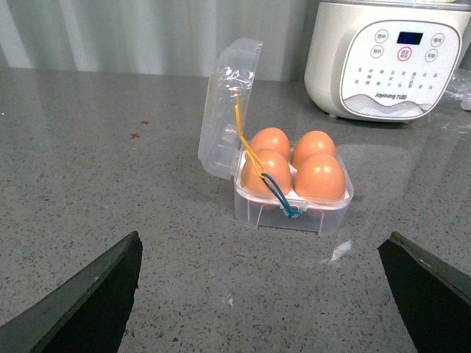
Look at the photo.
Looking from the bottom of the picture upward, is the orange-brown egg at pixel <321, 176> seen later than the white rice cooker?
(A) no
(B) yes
A
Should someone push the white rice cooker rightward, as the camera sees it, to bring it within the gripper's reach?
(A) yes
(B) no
B
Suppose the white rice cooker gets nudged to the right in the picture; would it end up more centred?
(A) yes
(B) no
B
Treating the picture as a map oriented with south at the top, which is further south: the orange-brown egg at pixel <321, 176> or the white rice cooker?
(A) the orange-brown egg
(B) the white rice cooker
B
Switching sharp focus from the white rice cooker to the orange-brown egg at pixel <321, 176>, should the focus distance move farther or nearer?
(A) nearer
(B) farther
A
